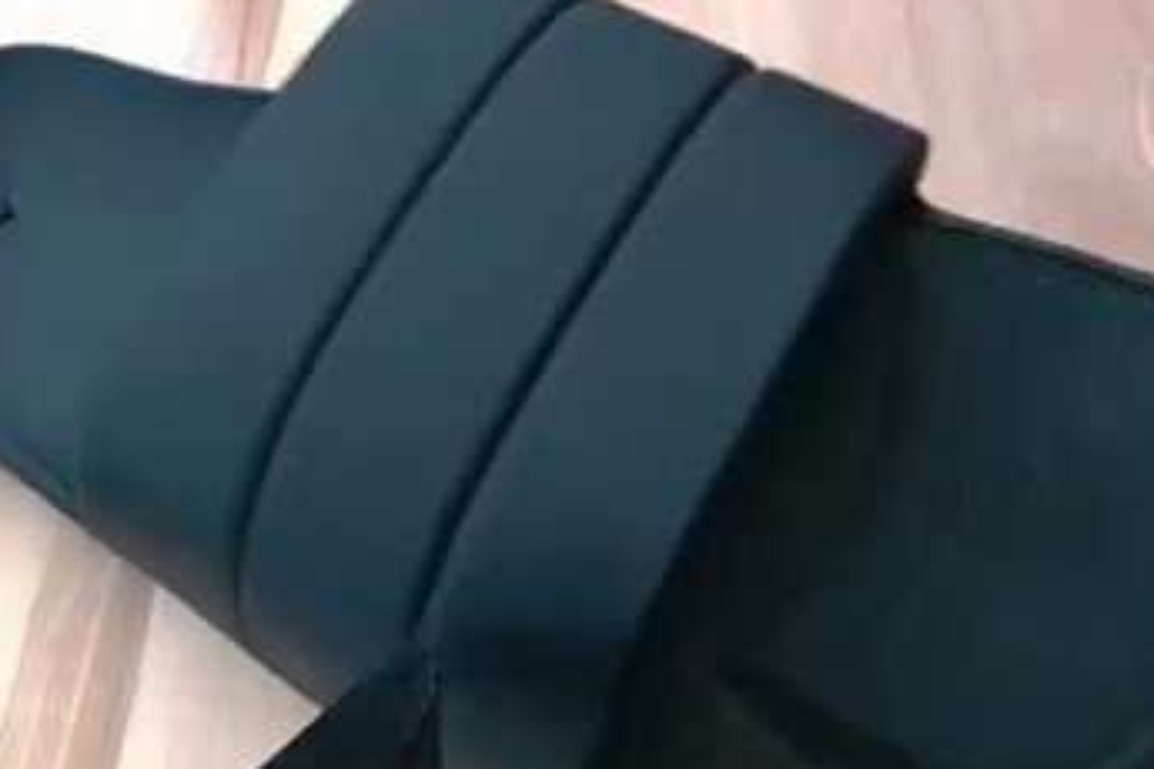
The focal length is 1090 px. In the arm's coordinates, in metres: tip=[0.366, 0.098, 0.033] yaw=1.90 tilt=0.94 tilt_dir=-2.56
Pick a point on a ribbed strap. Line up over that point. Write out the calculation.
Ribbed strap: at (546, 396)
Where the gripper would land: (557, 687)
Offset right in the picture ≈ 0.004 m
Offset up in the picture ≈ 0.027 m
Picture right, in the arm's axes = (cos(yaw), sin(yaw)) = (cos(1.90), sin(1.90)) = (-0.323, 0.946)
Picture up, in the arm's axes = (-sin(yaw), cos(yaw)) = (-0.946, -0.323)
Move = offset right · picture right + offset up · picture up = 0.004 · (-0.323, 0.946) + 0.027 · (-0.946, -0.323) = (-0.027, -0.005) m
Target = tip + move = (0.366, 0.098) + (-0.027, -0.005) = (0.339, 0.093) m
Distance to move = √((-0.027)² + (-0.005)²) = 0.027 m
Already lined up (within 0.02 m)? 0.027 ≥ 0.02, so no
